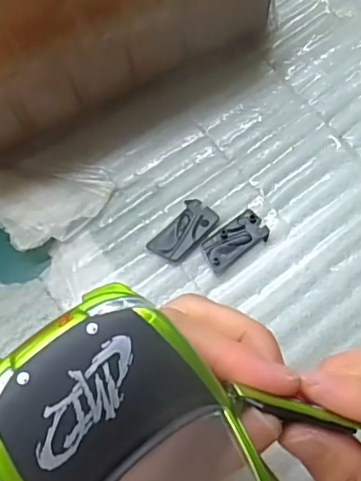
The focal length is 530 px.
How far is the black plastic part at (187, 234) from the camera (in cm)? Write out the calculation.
Endpoints: (207, 206), (161, 257)
Actual size ≈ 3.3 cm
Size in pixels = √((207 − 161)² + (257 − 206)²) = 69 px
Depth = focal length × actual size / size in pixels = 530 × 3.3 / 69 = 25.3 cm
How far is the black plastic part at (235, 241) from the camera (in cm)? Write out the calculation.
Endpoints: (206, 259), (262, 220)
Actual size ≈ 3.2 cm
Size in pixels = √((262 − 206)² + (259 − 220)²) = 68 px
Depth = focal length × actual size / size in pixels = 530 × 3.2 / 68 = 24.9 cm
